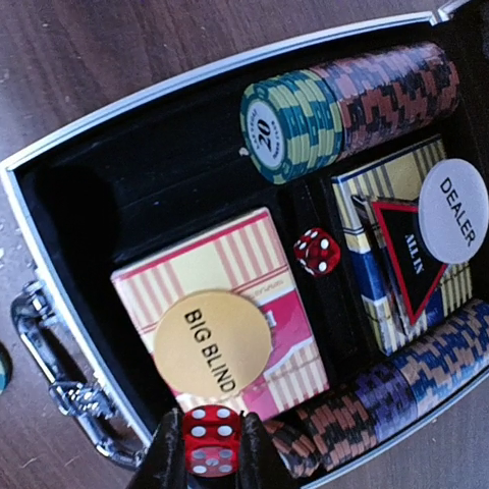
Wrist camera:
### To bring the metal handle to the small red die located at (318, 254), should the robot move it toward the left or the right side of the image?
A: left
B: right
B: right

### Is the small red die thinner than 0.05 metres across?
A: Yes
B: No
A: Yes

### The small red die is the goal: which vertical direction on screen gets the metal handle there?
A: down
B: up
B: up

